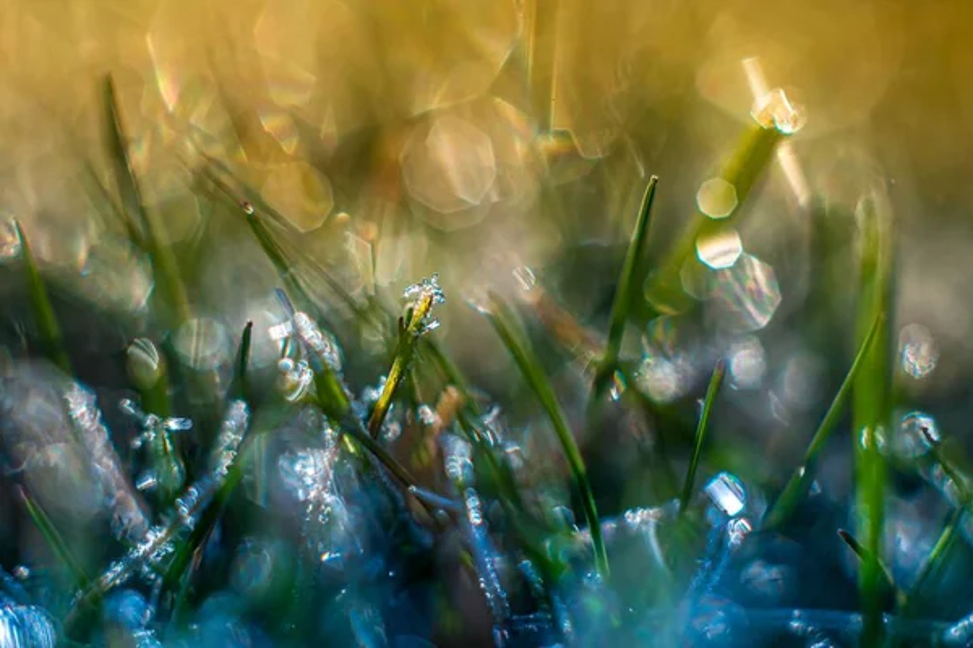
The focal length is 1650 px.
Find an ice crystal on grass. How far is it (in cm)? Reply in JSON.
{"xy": [424, 303], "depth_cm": 13.2}
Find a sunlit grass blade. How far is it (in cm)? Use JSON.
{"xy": [555, 418], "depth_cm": 12.9}
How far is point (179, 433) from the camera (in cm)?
14.3
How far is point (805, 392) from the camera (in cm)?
15.7
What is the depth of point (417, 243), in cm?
19.7
